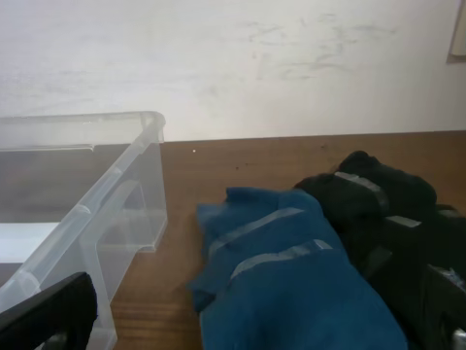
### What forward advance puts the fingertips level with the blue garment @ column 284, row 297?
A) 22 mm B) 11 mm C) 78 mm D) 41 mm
C

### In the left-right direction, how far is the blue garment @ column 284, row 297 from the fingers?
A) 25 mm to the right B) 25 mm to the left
A

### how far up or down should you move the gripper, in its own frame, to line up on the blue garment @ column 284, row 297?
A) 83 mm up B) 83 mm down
B

